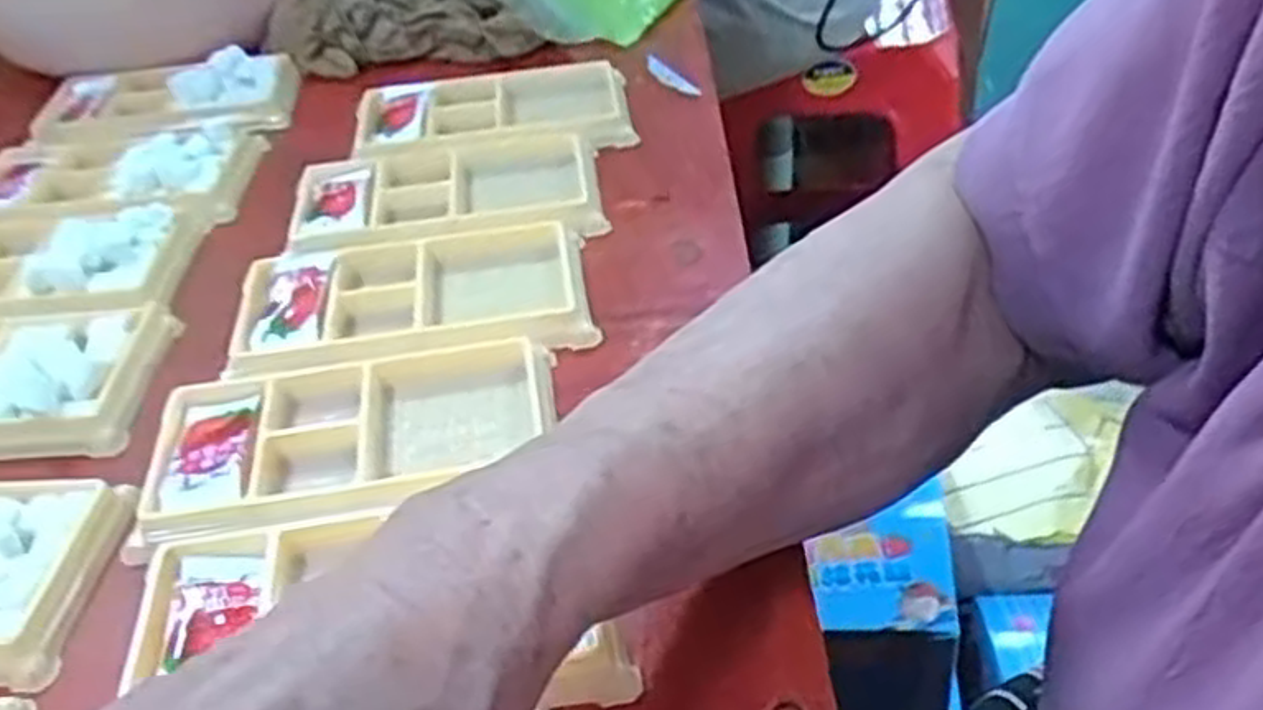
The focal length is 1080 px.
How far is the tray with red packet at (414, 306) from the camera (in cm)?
41.1
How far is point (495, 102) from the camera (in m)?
0.528
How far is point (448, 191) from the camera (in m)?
0.466
